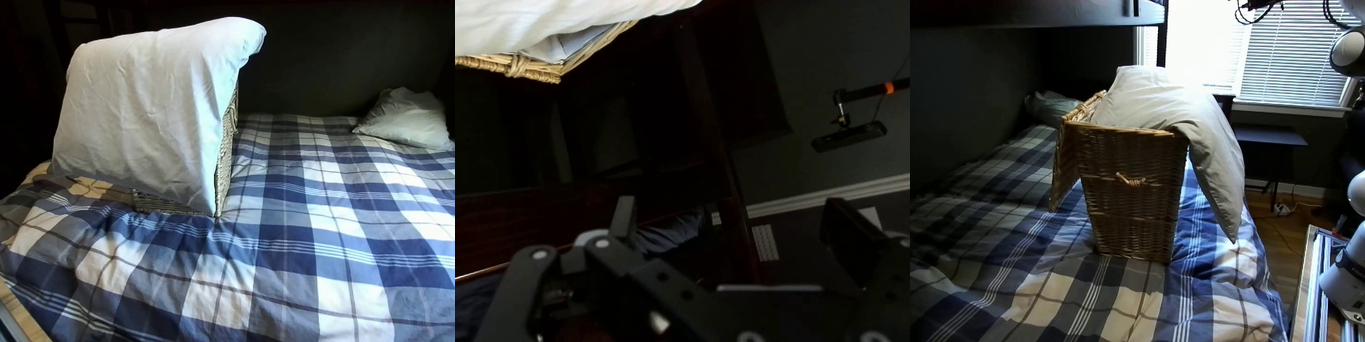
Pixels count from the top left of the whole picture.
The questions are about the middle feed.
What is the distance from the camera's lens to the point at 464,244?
399 millimetres

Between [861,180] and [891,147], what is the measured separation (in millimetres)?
241

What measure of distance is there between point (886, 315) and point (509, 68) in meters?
0.608

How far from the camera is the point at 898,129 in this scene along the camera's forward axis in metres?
1.991

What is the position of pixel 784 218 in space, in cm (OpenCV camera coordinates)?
(66.2, 31.2, 231.7)

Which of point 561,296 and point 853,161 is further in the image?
point 853,161

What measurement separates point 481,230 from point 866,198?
211.9cm

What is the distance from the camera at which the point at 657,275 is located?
9.2 centimetres

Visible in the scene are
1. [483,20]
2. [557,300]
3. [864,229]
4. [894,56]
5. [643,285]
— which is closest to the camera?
[643,285]

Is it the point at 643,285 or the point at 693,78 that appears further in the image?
the point at 693,78

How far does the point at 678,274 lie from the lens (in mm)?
93

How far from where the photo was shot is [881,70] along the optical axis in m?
2.026

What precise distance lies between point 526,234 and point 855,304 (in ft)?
1.525

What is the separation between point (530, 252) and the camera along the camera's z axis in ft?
0.342

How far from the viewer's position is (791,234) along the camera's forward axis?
2303 millimetres

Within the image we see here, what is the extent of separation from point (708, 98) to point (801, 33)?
147.8cm

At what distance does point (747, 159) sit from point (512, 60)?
6.596ft

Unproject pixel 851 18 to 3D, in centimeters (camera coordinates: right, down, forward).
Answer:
(97.4, -88.4, 208.6)

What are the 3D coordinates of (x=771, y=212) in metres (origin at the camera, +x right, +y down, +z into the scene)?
(0.591, 0.280, 2.357)

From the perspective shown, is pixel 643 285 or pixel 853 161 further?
pixel 853 161

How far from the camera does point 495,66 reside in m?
0.532

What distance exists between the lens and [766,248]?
2.387 m

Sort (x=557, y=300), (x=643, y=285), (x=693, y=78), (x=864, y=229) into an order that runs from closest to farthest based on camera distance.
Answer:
(x=643, y=285) → (x=557, y=300) → (x=864, y=229) → (x=693, y=78)
